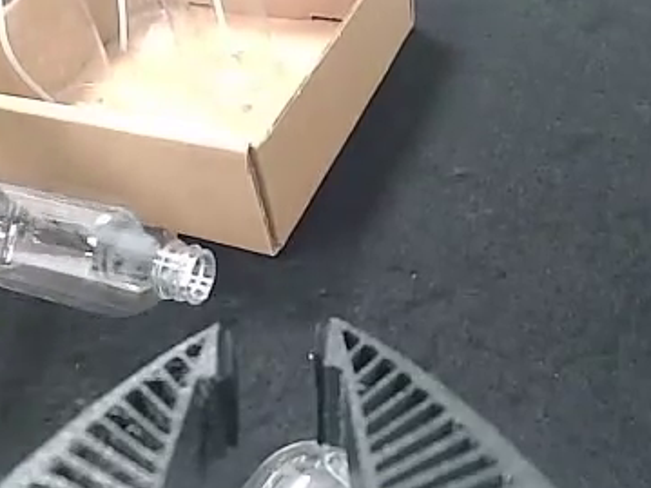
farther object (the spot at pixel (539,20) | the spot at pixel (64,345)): the spot at pixel (539,20)
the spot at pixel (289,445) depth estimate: 23 centimetres
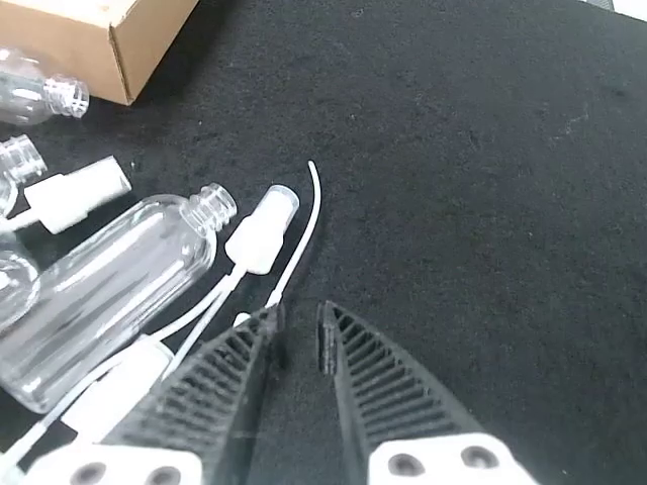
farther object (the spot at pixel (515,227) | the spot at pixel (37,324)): the spot at pixel (515,227)
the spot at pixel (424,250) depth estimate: 23 centimetres
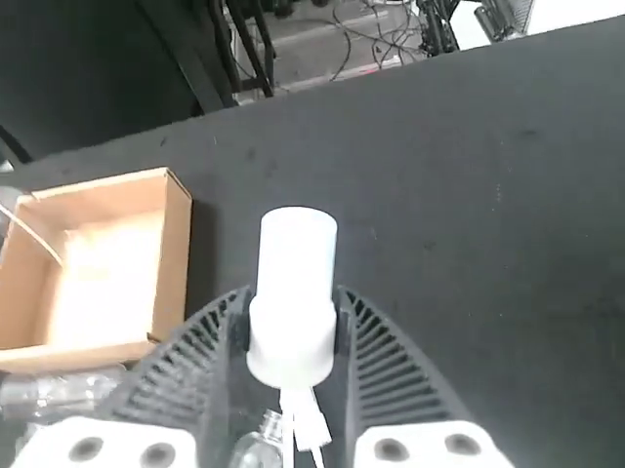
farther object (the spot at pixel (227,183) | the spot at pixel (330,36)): the spot at pixel (330,36)
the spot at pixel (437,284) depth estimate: 32 centimetres
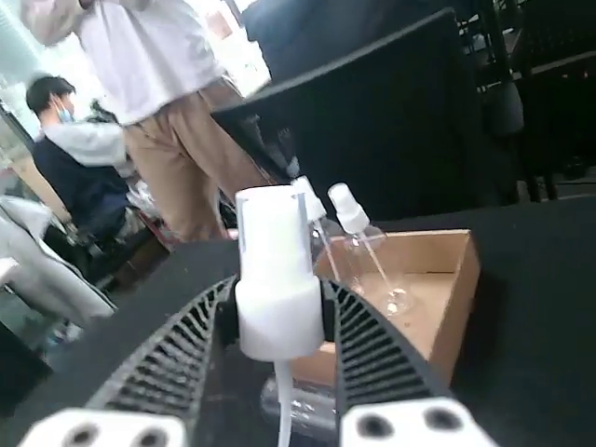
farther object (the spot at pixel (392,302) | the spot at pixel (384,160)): the spot at pixel (384,160)
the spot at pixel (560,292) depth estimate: 32 centimetres
